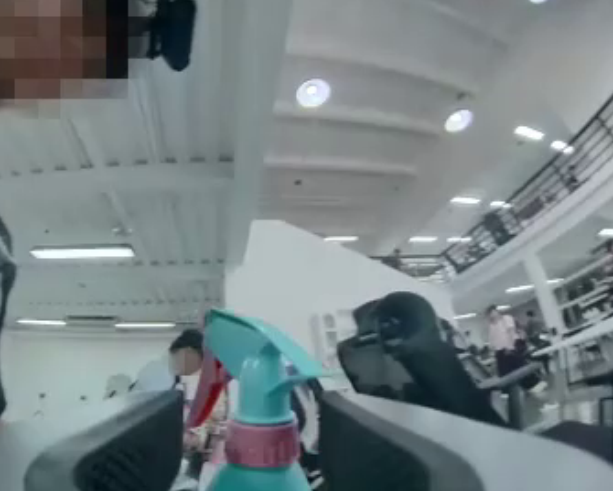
The spot at pixel column 92, row 385 has a depth from the camera of 4.68 meters.
Along the camera's viewing axis, the spot at pixel column 313, row 178 is 6.87 meters out.
Comparing the spot at pixel column 264, row 446 and the spot at pixel column 96, row 288, the more distant object is the spot at pixel column 96, row 288.
The distance from the camera to the spot at pixel column 172, row 162 comes out to 2.05 meters.
The camera is separated from the spot at pixel column 246, row 295 by 3.49 meters.
